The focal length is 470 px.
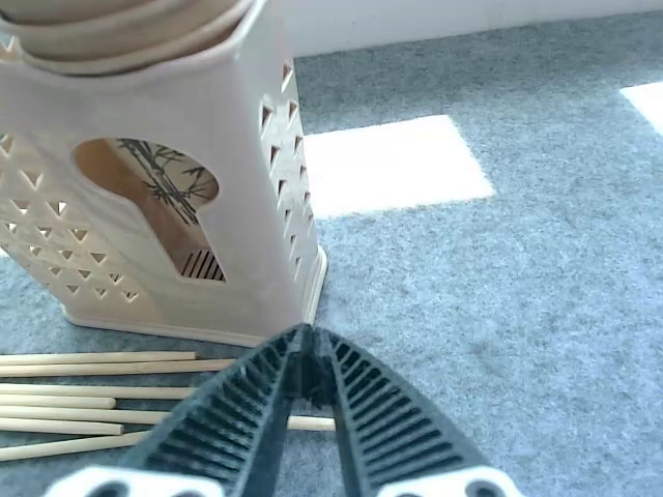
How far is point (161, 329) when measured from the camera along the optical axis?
0.25 meters

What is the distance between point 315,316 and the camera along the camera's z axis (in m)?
0.25

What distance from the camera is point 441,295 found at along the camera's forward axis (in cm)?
25.6

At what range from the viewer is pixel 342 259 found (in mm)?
276

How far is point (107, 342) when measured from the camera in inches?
9.87

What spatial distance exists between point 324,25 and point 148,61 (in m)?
0.33

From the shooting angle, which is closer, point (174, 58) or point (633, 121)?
point (174, 58)

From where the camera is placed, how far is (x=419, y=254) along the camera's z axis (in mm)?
275

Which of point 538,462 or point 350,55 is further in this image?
point 350,55

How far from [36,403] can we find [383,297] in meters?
0.18

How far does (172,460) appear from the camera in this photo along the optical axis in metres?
0.07

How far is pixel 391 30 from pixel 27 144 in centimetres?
35.1

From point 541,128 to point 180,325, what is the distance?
0.28 metres

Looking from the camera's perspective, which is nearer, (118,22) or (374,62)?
(118,22)

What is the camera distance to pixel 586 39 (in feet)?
1.36

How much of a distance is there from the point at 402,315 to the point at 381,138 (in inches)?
5.97

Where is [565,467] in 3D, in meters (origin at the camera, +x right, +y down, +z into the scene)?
(0.094, 0.093, 0.199)

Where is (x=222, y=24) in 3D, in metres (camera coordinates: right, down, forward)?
(-0.032, -0.059, 0.123)

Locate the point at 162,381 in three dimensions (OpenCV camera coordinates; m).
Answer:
(-0.091, 0.066, 0.234)

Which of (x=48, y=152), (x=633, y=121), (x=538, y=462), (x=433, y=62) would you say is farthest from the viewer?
(x=433, y=62)

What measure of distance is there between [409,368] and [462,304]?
0.05 meters

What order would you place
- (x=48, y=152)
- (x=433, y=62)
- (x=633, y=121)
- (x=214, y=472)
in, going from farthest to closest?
1. (x=433, y=62)
2. (x=633, y=121)
3. (x=48, y=152)
4. (x=214, y=472)

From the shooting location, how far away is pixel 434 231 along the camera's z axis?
0.29 meters
